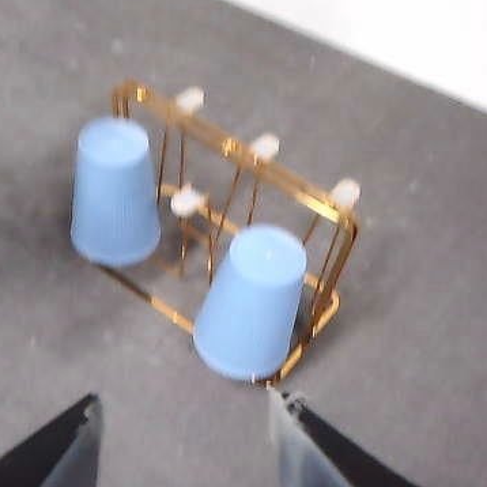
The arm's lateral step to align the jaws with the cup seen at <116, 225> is 3 inches left.
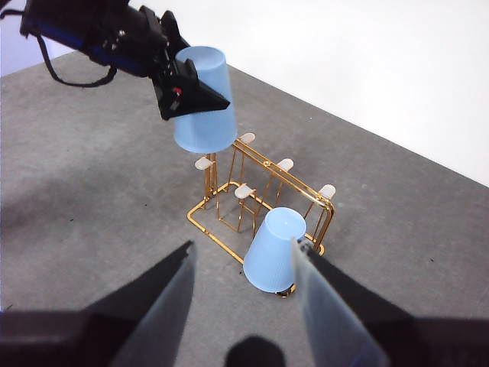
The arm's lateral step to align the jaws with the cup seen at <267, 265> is 1 inch right.
